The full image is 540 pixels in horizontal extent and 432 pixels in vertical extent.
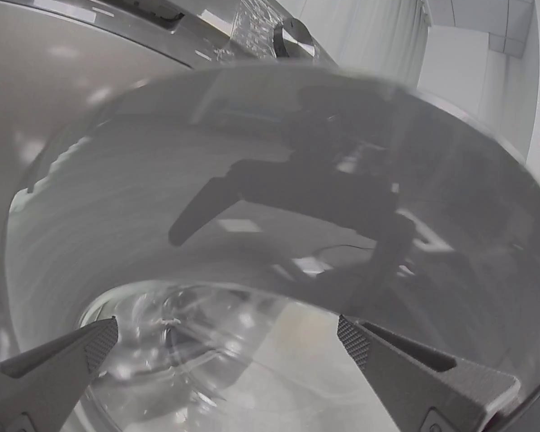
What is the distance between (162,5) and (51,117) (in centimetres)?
12.4

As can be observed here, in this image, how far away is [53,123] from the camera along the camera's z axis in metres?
0.119

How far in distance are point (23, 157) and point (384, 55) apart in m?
1.970

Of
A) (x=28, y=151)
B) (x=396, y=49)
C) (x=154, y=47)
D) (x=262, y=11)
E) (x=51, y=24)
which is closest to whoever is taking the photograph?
(x=51, y=24)

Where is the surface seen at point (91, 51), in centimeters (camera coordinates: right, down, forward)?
(-12.6, -12.3, 11.6)

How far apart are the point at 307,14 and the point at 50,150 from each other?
1.163m

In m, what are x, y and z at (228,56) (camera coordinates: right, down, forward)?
(-0.034, -0.151, 0.192)

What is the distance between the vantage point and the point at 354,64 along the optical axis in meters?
1.225

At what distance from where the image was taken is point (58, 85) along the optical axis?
11.0 cm

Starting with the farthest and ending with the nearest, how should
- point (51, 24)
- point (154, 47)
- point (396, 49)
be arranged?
point (396, 49) > point (154, 47) > point (51, 24)

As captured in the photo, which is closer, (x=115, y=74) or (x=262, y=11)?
(x=115, y=74)

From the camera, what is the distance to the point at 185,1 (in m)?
0.136

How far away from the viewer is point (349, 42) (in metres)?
1.112

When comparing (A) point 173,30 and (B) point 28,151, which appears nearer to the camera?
(B) point 28,151

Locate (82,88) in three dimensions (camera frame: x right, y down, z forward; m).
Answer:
(-0.136, -0.096, 0.124)

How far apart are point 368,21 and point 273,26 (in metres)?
1.466

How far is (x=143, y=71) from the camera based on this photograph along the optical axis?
0.150 metres

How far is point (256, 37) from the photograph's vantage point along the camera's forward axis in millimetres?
200

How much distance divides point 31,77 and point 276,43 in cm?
23.1

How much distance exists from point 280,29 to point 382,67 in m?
1.708

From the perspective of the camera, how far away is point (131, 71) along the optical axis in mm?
144

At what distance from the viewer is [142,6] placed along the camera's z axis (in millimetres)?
123

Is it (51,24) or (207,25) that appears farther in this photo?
(207,25)
